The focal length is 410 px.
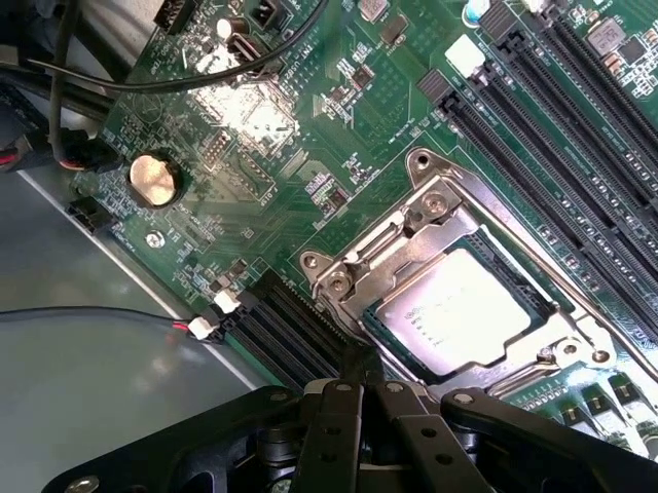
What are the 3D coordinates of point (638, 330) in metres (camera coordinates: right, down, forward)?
(0.106, 0.027, 0.137)

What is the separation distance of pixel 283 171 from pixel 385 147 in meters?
0.04

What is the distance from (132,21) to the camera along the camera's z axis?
15.6 cm

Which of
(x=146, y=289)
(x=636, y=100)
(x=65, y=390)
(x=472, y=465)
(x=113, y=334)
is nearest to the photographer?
(x=472, y=465)

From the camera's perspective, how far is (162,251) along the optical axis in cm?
17.8

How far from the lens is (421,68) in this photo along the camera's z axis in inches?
4.87

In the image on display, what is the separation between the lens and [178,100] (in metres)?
0.15

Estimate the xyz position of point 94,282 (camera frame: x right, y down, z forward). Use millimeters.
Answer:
(-97, 13, 166)

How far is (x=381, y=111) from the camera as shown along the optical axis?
132mm

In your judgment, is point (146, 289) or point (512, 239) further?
point (146, 289)

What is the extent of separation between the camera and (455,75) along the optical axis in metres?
0.12

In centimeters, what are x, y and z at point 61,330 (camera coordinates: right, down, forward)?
(-9.6, 2.9, 14.4)

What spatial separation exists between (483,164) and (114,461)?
4.92 inches

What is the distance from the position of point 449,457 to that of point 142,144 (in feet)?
0.50

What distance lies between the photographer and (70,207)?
0.559 ft

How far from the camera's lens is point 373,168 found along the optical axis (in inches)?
5.50

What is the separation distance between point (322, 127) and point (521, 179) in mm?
67

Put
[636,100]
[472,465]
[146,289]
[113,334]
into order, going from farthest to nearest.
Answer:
[146,289] > [113,334] > [636,100] > [472,465]

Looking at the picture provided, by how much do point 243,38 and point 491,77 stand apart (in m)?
0.07

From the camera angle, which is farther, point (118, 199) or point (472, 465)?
point (118, 199)

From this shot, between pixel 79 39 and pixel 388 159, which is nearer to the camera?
pixel 388 159

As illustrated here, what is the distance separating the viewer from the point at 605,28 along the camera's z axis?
106mm
